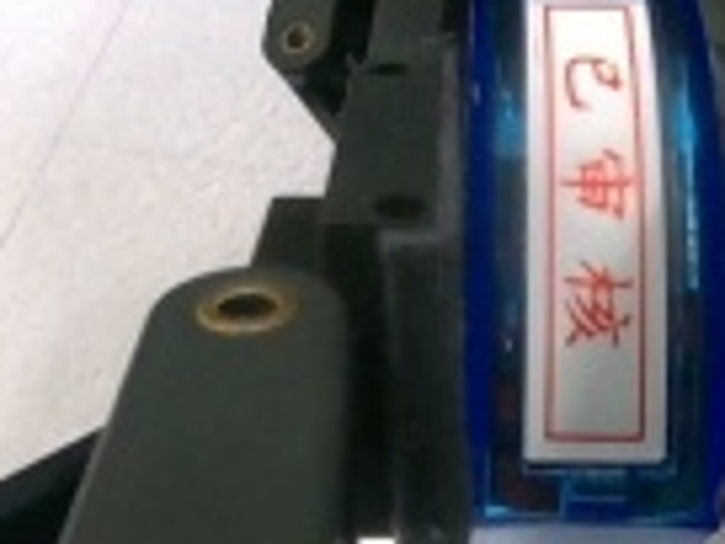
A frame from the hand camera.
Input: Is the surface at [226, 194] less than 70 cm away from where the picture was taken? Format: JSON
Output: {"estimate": true}
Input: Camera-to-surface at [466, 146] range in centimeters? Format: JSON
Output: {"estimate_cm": 12.1}
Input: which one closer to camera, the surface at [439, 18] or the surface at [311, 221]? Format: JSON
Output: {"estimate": "surface at [311, 221]"}
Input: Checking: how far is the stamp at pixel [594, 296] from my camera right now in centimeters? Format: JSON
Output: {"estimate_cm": 11.9}
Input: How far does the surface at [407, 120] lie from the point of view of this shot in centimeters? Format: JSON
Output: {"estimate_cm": 10.5}
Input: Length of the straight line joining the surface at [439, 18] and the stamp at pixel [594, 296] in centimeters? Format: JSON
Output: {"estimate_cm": 5.8}
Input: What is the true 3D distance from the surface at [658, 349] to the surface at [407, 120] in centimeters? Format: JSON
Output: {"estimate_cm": 3.6}
